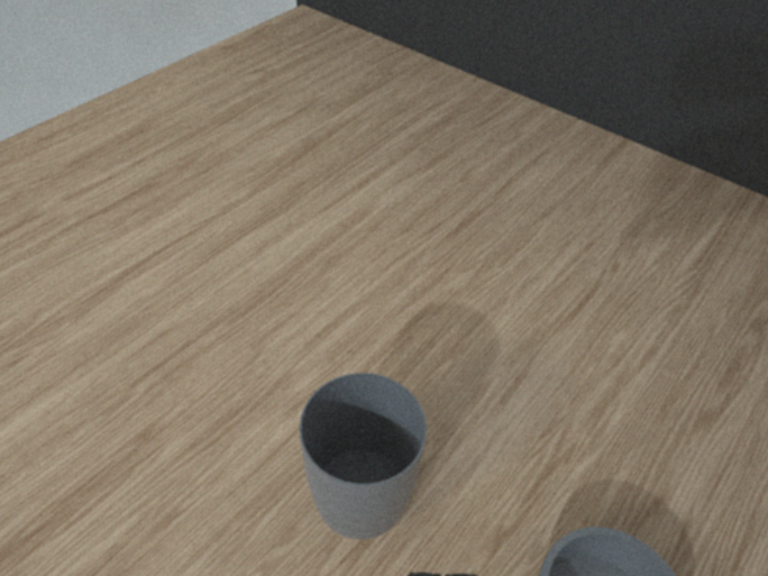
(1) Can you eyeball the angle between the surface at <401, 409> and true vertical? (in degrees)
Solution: 1°
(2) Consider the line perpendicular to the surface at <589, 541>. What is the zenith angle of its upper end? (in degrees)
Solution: 85°
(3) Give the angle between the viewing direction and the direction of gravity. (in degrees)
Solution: 42°
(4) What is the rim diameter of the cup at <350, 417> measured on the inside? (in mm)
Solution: 69 millimetres
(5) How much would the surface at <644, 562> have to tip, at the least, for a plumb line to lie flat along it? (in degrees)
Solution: 5°
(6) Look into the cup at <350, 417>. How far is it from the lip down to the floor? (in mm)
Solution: 89 millimetres
